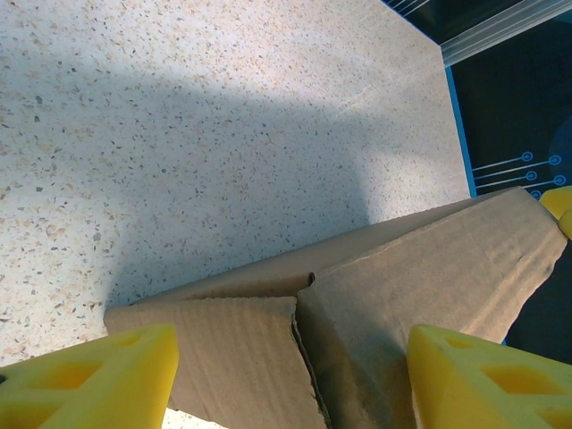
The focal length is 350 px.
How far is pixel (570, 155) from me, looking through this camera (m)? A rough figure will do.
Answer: ~0.60 metres
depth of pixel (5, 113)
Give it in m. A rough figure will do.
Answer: ~0.18 metres
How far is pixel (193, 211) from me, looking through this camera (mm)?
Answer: ~250 millimetres
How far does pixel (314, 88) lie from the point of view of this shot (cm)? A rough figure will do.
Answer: ~38 centimetres
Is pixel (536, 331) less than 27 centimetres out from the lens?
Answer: no
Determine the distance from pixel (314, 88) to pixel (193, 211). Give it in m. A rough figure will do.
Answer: ~0.21 metres
